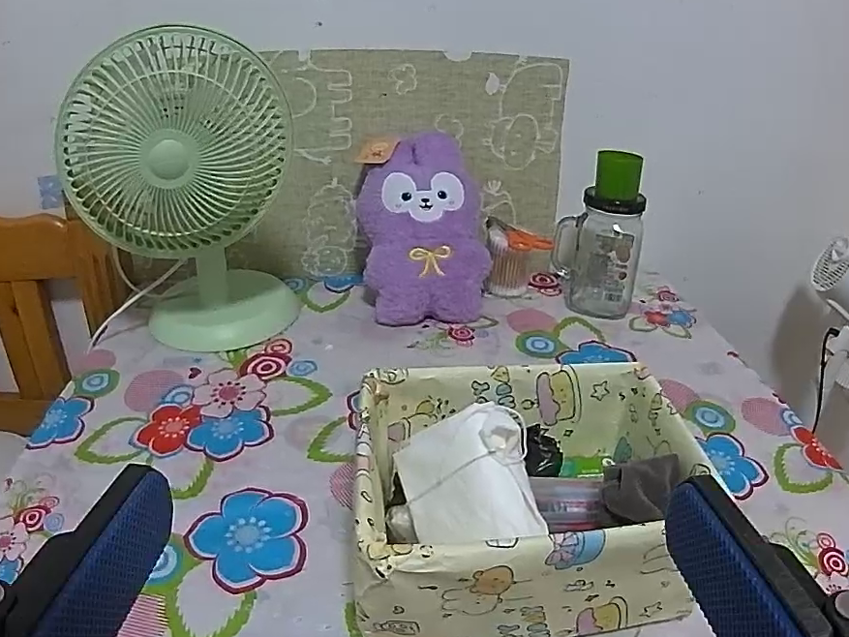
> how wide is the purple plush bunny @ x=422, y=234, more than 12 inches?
No
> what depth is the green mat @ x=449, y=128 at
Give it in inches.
27.3 inches
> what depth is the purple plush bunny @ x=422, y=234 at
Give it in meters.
0.622 meters
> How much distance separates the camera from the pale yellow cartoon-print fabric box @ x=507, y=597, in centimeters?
26.0 centimeters
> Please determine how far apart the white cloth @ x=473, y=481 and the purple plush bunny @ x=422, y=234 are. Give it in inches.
14.6 inches
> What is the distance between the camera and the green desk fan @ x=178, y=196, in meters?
0.468 meters
